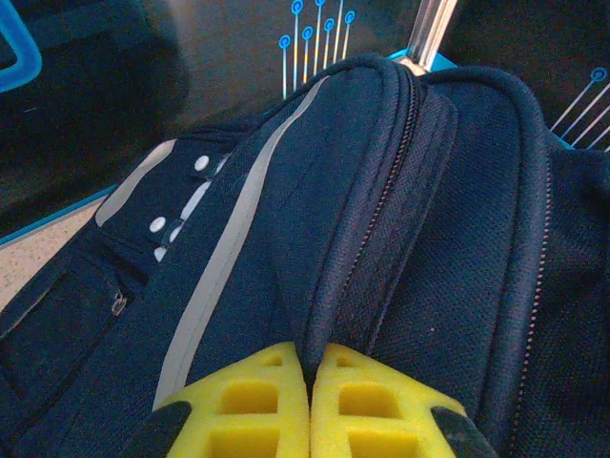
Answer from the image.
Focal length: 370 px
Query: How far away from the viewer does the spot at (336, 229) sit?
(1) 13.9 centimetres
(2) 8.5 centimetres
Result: 2
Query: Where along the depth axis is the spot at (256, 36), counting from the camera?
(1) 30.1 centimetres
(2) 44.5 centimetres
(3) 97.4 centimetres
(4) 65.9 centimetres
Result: 2
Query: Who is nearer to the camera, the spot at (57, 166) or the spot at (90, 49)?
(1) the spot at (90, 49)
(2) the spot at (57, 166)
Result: 1
